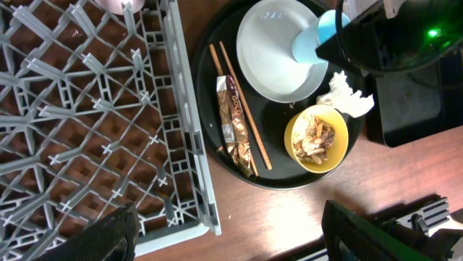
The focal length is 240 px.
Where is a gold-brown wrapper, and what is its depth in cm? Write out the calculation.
Pixel: (234, 129)
Edge pixels: (222, 76), (244, 173)
Size in pixels = sqrt((244 - 222)^2 + (173 - 76)^2) = 99 px
Physical size ≈ 16.3 cm
Distance = focal length * physical size / size in pixels = 240 * 16.3 / 99 = 39.5 cm
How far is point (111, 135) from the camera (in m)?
0.349
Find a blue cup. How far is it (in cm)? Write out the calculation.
Pixel: (320, 31)
Edge pixels: (305, 63), (322, 14)
Size in pixels = sqrt((322 - 305)^2 + (63 - 14)^2) = 52 px
Physical size ≈ 8.3 cm
Distance = focal length * physical size / size in pixels = 240 * 8.3 / 52 = 38.3 cm
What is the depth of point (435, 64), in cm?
57.0
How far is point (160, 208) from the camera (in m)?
0.371
